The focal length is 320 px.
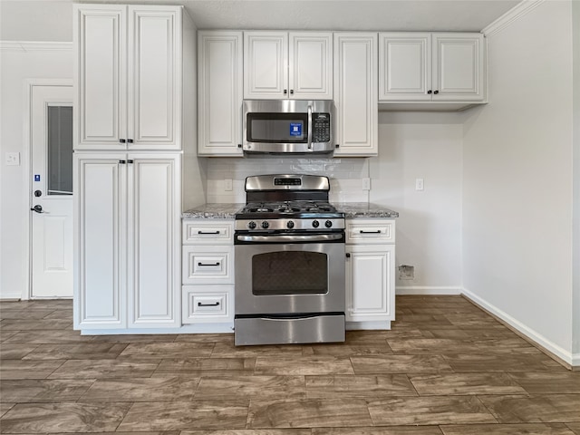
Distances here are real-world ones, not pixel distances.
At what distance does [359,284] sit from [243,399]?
1146 millimetres

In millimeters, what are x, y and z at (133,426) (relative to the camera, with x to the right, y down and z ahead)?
(-728, 972, 1484)

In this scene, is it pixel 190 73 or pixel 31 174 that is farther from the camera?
pixel 31 174

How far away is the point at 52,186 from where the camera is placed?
124 inches

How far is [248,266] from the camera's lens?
2.25 m

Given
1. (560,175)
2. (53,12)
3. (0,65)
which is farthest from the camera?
(0,65)

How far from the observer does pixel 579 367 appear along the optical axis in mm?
1947

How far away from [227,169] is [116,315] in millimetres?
1533

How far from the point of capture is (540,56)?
2.17 m

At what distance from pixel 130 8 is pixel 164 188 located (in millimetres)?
1284

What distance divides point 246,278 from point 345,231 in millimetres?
801

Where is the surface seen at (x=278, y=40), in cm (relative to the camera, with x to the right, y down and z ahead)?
(-9, -148, 267)

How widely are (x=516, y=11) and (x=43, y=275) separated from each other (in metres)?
4.68

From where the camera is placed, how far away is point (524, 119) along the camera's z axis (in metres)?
2.33

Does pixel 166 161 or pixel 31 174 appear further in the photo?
pixel 31 174

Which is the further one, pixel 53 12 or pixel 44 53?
pixel 44 53

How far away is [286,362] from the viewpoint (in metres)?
2.03

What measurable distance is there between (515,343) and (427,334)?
1.91ft

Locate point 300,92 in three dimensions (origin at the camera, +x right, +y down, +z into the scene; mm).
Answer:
(88, -1055, 2701)

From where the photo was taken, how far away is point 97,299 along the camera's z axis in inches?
92.0

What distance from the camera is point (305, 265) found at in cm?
228

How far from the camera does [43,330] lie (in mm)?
2484

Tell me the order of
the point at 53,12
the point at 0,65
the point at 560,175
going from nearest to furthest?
the point at 560,175 < the point at 53,12 < the point at 0,65
